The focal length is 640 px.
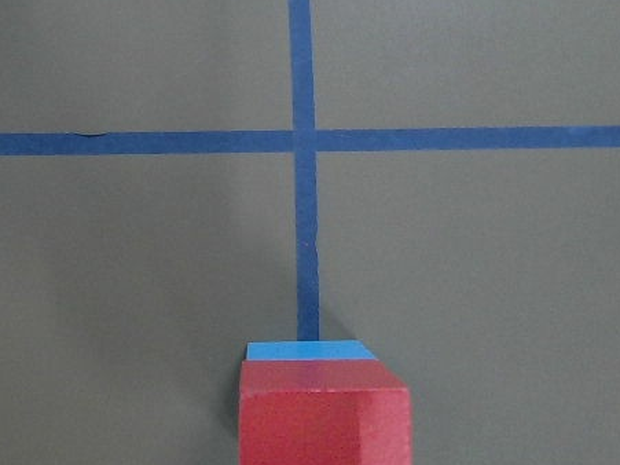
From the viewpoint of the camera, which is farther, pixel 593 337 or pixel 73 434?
pixel 593 337

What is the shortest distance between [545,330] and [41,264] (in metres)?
0.227

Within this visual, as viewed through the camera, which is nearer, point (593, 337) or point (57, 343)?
point (57, 343)

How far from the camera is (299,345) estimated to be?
0.276 meters

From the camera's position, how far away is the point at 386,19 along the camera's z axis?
0.291 metres

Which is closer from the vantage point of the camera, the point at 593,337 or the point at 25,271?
the point at 25,271

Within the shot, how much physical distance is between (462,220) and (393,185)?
0.035 m

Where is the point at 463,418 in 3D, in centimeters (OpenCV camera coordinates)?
(6.9, 8.3, 29.3)

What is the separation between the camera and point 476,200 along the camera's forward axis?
29.4 cm

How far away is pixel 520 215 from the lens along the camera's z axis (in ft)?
0.971

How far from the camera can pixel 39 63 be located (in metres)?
0.277

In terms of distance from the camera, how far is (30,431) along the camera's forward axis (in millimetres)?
276

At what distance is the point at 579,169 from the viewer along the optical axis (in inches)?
11.75

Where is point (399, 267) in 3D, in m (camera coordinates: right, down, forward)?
(0.040, 0.016, 0.291)

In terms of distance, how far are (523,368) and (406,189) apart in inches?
3.78

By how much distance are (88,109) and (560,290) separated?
228 millimetres

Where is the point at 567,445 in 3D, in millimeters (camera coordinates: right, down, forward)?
(115, 95, 297)

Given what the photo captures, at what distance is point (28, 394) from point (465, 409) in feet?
0.635

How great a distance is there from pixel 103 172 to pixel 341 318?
0.409 ft

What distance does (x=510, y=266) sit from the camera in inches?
11.63

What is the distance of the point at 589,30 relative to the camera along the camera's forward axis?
0.981 ft
